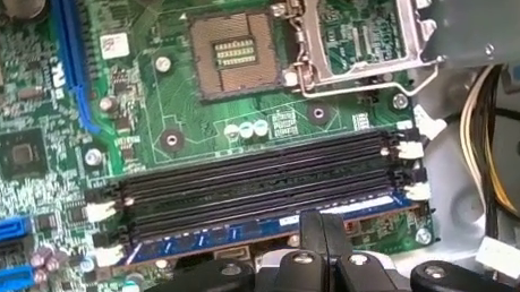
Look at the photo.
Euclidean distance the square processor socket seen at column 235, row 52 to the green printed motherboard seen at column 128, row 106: 2 inches
